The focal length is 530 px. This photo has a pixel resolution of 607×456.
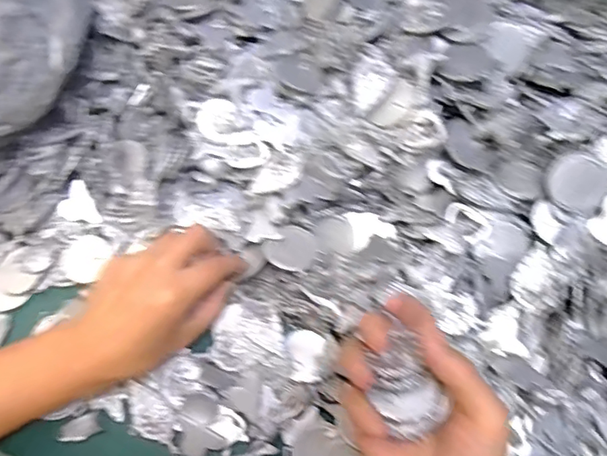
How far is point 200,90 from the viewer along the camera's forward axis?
40.4cm

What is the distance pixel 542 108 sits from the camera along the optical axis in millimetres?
388

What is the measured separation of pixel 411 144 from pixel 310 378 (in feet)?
0.601

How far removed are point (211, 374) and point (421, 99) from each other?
0.812ft

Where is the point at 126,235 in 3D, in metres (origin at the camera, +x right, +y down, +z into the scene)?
(-0.139, 0.006, 0.409)

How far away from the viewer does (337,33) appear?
0.399 metres

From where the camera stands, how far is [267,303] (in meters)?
0.379

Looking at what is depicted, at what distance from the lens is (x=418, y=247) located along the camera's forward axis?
0.389m

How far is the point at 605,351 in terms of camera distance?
0.387 meters

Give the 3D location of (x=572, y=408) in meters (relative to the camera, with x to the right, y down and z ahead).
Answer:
(0.183, 0.123, 0.368)

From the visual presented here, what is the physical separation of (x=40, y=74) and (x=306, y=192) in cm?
21.6

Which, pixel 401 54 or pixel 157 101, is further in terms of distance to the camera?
pixel 157 101

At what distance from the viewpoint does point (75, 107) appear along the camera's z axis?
17.46 inches

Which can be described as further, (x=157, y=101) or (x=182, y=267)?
(x=157, y=101)

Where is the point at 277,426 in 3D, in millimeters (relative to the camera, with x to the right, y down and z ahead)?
(-18, 138, 366)

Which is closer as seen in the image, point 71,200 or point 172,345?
point 172,345

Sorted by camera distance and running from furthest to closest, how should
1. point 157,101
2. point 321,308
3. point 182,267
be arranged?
1. point 157,101
2. point 321,308
3. point 182,267

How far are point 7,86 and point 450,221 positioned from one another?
0.331 m

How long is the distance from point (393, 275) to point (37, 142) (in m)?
0.313

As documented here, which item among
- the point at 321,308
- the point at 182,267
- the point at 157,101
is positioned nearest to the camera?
the point at 182,267

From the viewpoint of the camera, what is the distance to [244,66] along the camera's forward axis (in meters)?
0.406

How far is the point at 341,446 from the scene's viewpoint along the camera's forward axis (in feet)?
1.180

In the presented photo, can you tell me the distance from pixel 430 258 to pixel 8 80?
0.328 meters
